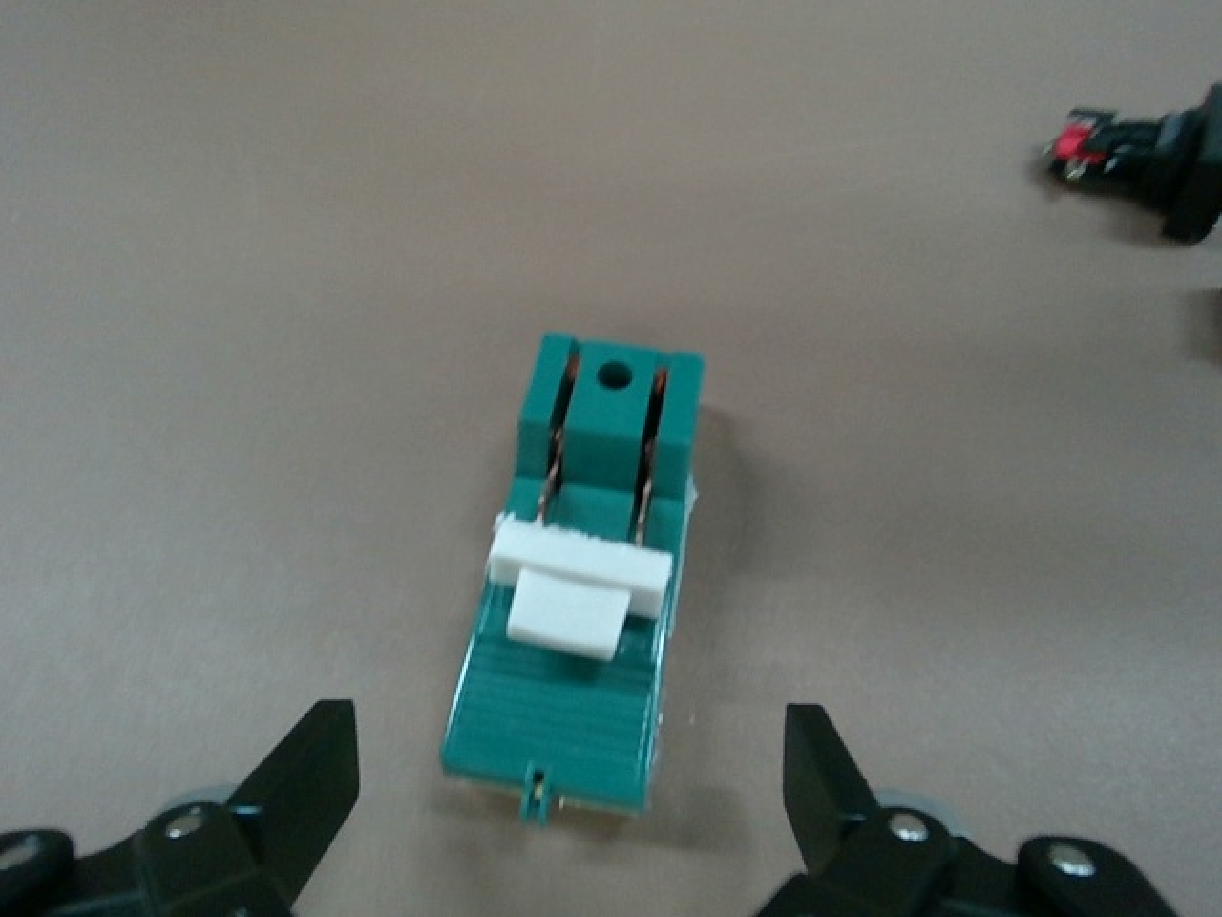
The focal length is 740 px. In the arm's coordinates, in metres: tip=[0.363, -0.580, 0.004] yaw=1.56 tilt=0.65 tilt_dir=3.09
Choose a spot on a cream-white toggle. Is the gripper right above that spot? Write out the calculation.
Cream-white toggle: at (573, 589)
Spot straight below the gripper: (570, 746)
Offset right in the image ≈ 0.001 m
Offset up in the image ≈ 0.025 m
Image right, in the arm's axes = (cos(yaw), sin(yaw)) = (cos(1.56), sin(1.56)) = (0.011, 1.000)
Image up, in the arm's axes = (-sin(yaw), cos(yaw)) = (-1.000, 0.011)
Move = offset right · image right + offset up · image up = 0.001 · (0.011, 1.000) + 0.025 · (-1.000, 0.011) = (-0.025, 0.001) m
New position = tip + move = (0.363, -0.580) + (-0.025, 0.001) = (0.338, -0.579) m
Distance to move = √((-0.025)² + 0.001²) = 0.025 m
Lined up (within 0.02 m)? 0.025 ≥ 0.02, so no
